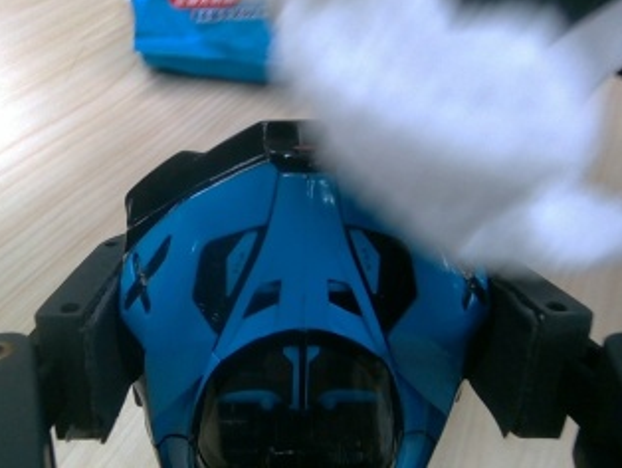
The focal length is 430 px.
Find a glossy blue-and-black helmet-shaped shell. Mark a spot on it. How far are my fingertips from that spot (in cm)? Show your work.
Where the fingertips would meet: pixel (286, 259), depth ≈ 11.4 cm
Glossy blue-and-black helmet-shaped shell: pixel (300, 324), depth ≈ 6.9 cm
Ahead = object depth - fingertip depth = 6.9 - 11.4 = -4.5 cm
Right of the fingertips ≈ -0.2 cm
Down from the fingertips ≈ 0.8 cm
Total distance = √(ahead² + right² + down²) = √((-4.5)² + (-0.2)² + 0.8²) = 4.6 cm
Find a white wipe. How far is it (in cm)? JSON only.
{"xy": [454, 106], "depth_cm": 6.2}
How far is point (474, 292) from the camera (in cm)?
7.4
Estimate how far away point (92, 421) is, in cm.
7.1
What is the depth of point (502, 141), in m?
0.060
